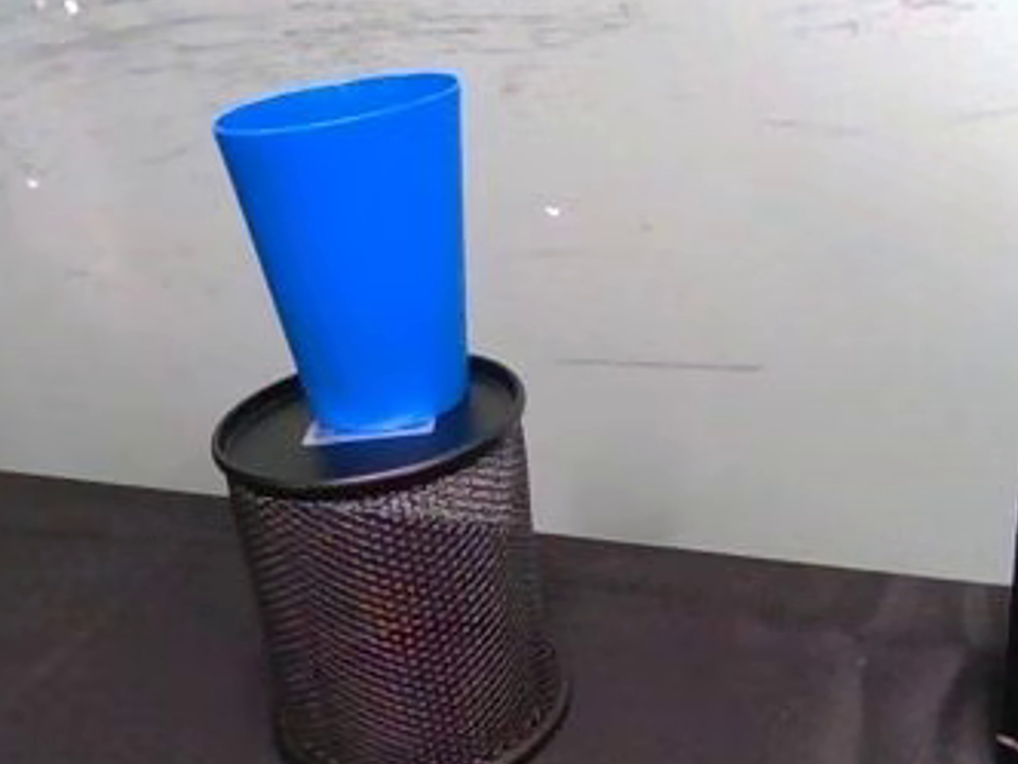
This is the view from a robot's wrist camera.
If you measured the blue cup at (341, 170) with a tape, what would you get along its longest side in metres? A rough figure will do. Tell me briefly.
The span of the blue cup at (341, 170) along its longest direction is 0.10 m.

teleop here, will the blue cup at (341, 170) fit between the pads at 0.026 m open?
no

